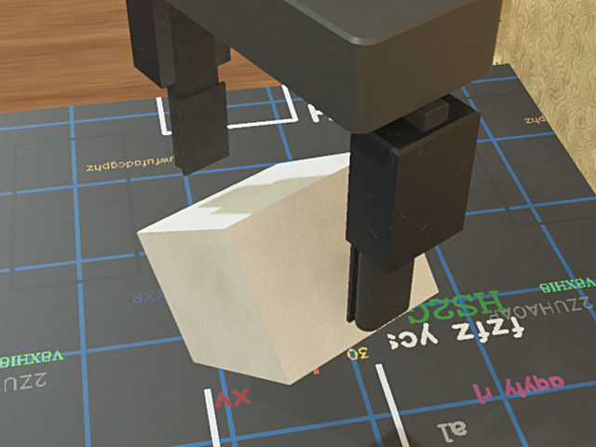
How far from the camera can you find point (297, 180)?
341 mm

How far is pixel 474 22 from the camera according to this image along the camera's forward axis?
0.245 meters

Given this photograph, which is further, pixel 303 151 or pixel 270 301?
pixel 303 151

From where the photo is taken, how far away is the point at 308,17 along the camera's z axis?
23.4 cm

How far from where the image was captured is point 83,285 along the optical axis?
18.17 inches

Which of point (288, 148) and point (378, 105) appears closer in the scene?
point (378, 105)

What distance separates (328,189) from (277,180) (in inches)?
1.55

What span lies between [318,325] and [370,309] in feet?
0.080

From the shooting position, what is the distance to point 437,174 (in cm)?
26.4

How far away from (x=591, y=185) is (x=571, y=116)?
0.041 meters

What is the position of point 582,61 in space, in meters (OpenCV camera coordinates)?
(0.150, -0.085, 0.515)

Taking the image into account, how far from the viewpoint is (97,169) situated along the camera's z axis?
52.7 centimetres

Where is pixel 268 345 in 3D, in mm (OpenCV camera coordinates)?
(-9, 40, 316)

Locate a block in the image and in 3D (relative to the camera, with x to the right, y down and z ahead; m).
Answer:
(265, 271), at (-0.010, 0.015, 0.313)

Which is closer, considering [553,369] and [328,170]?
[328,170]

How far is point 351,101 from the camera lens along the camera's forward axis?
0.236 metres

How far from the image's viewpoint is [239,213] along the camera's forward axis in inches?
12.63

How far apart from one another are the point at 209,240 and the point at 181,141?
0.057m
